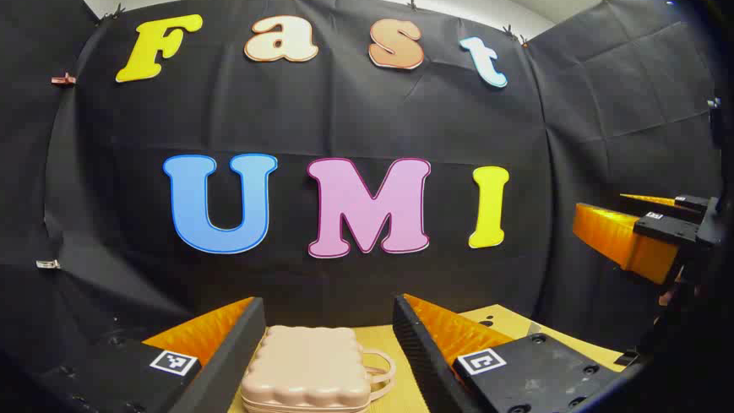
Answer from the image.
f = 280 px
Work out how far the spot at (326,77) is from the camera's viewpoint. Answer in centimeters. 65.1 centimeters.
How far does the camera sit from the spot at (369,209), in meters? 0.728 meters.
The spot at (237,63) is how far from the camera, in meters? 0.595 meters.
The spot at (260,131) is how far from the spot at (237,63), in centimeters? 24.9 centimeters.
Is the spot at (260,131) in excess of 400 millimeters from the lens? Yes.
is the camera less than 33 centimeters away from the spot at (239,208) No.
